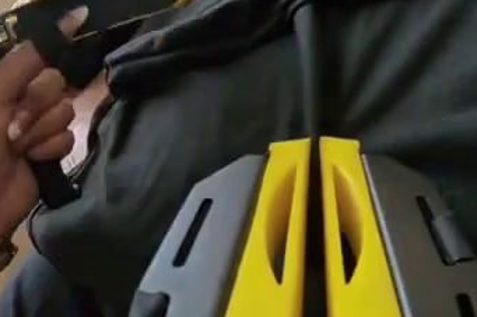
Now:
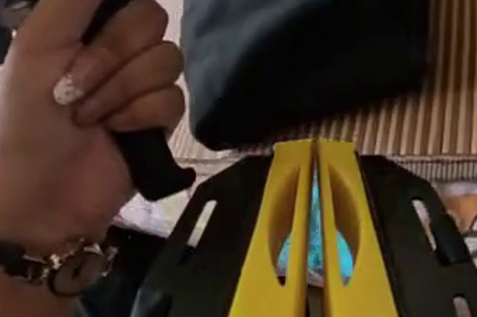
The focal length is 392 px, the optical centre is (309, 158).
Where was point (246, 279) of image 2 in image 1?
moved
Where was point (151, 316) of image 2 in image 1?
on the gripper
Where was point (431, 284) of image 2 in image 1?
on the gripper
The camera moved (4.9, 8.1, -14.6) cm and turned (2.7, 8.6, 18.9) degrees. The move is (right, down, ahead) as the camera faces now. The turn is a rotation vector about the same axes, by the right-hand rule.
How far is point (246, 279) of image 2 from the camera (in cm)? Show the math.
Match in image 1: it moved, so can't triangulate
Depth by eye ~ 7.7 cm
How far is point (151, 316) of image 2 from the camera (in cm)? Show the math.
Match in image 1: it moves with the camera, so can't triangulate
Depth by eye ~ 7.0 cm
